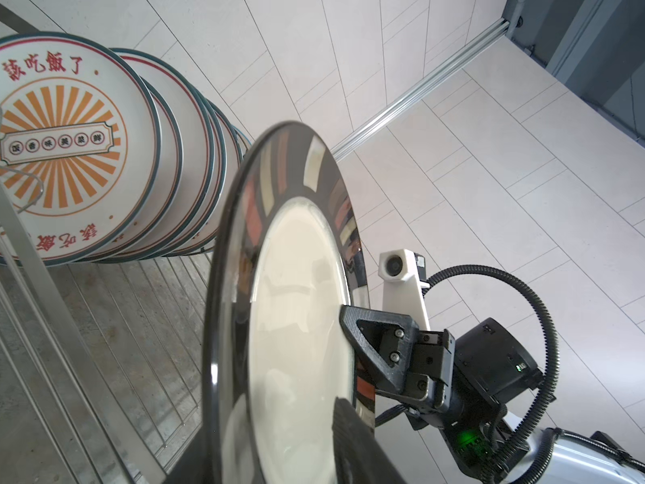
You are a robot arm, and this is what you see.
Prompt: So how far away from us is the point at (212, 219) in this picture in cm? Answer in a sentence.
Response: The range from the camera to the point at (212, 219) is 29.1 centimetres.

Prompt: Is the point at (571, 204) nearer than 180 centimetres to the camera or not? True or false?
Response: true

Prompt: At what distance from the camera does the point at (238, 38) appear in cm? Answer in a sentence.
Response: In this image, the depth of the point at (238, 38) is roughly 52.5 centimetres.

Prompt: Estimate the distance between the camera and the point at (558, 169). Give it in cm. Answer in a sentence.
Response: From the viewpoint of this photo, the point at (558, 169) is 79.7 centimetres away.

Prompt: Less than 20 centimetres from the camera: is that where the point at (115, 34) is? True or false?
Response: false

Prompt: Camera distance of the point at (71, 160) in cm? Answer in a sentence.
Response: The camera is separated from the point at (71, 160) by 20.1 centimetres.

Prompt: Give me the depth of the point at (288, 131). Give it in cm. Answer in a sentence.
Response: The camera sees the point at (288, 131) at a depth of 12.5 centimetres.

